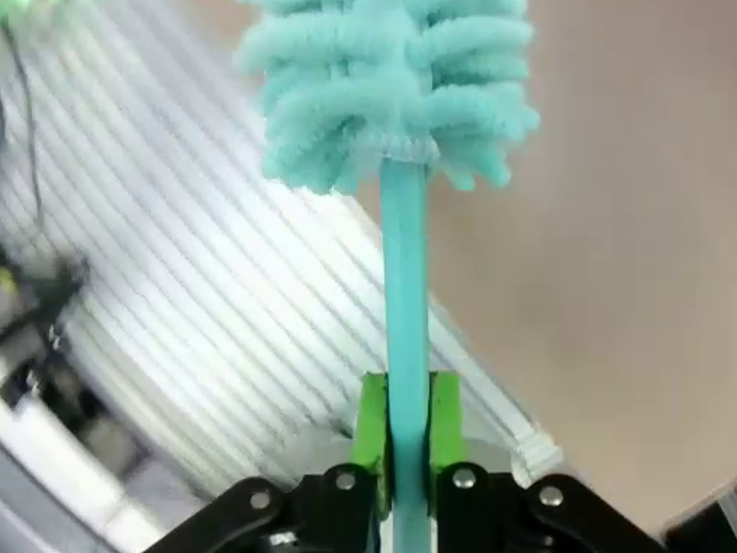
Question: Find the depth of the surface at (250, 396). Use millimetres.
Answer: That's 646 mm.

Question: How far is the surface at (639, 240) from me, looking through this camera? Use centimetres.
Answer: Maybe 36.4 cm.

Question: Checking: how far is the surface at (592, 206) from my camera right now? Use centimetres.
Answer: I'd say 36.2 cm.

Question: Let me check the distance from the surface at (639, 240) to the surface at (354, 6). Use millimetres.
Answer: About 342 mm, straight-line.

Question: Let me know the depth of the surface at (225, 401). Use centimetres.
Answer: 65.5 cm from the camera.

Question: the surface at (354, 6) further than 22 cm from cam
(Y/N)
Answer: N

